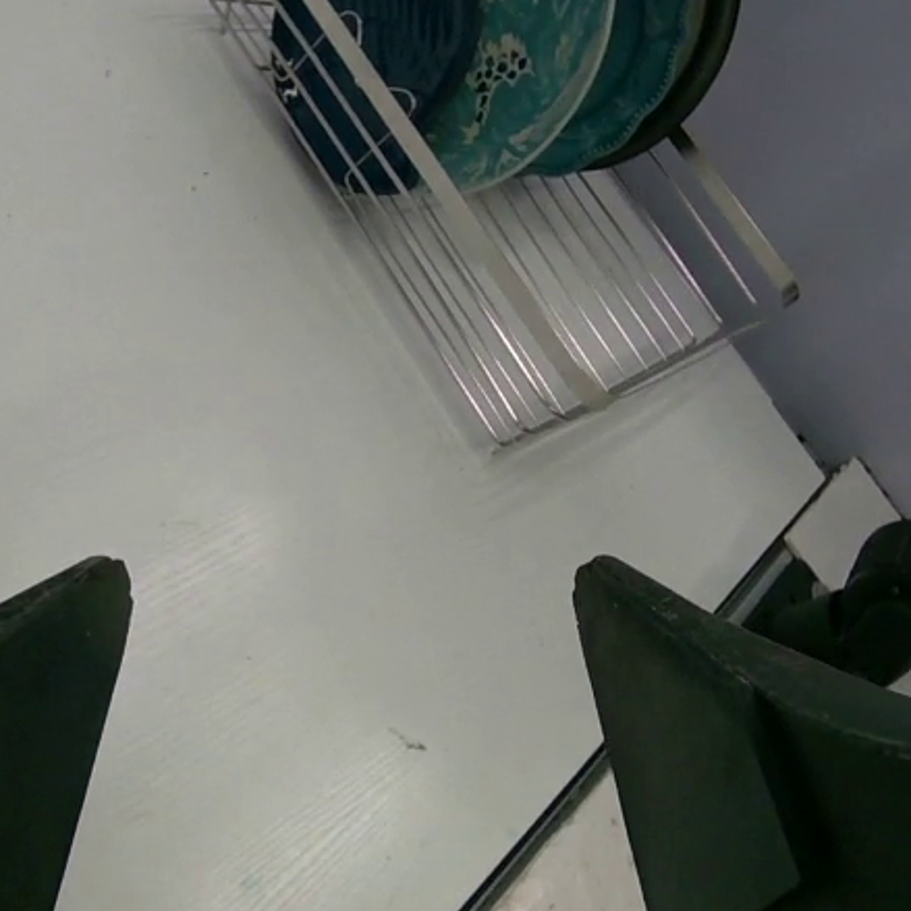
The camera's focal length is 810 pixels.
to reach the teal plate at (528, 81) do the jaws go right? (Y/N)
Y
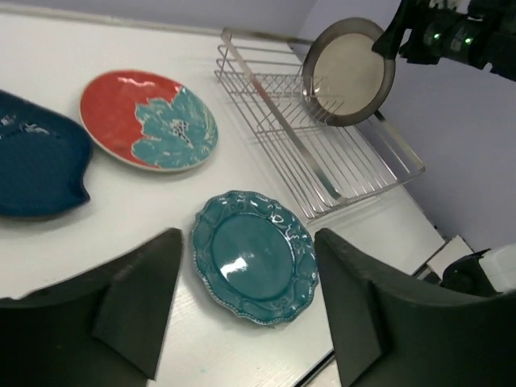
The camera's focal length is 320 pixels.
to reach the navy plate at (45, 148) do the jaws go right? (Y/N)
N
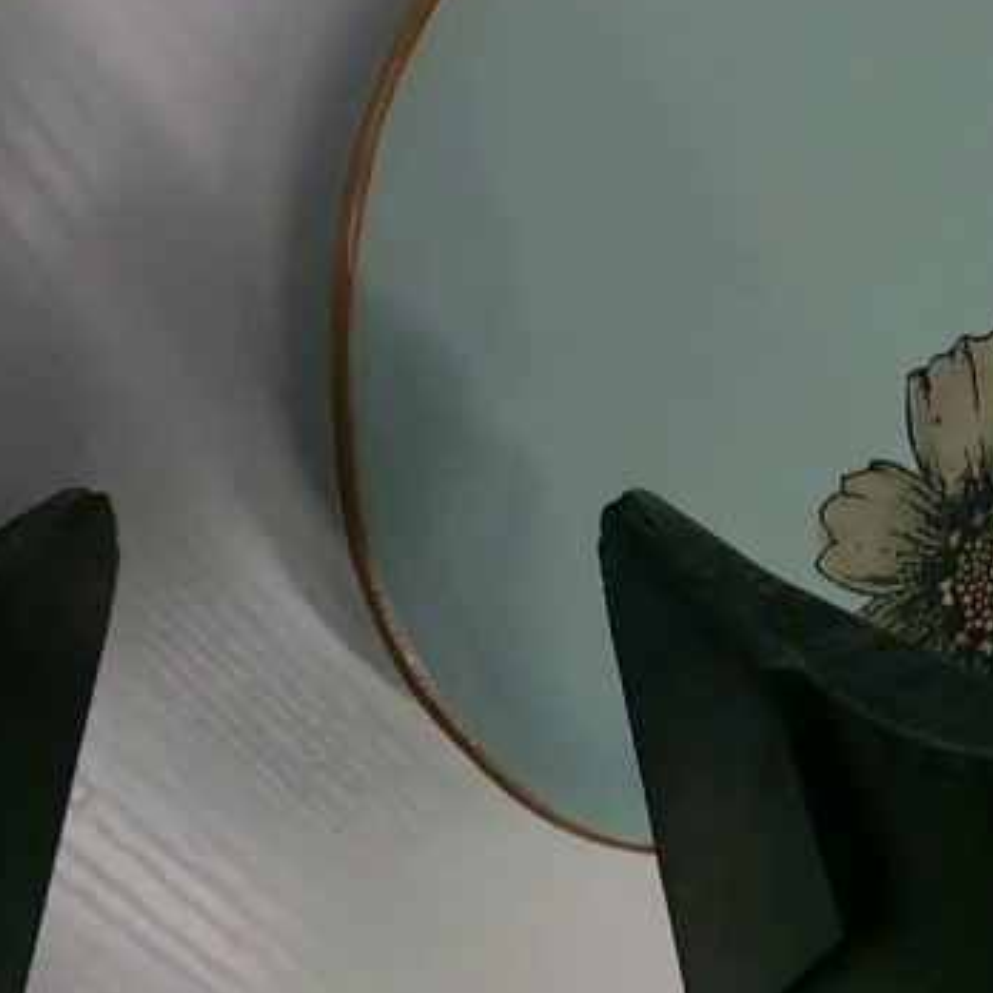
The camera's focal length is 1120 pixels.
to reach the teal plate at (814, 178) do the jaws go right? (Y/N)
Y
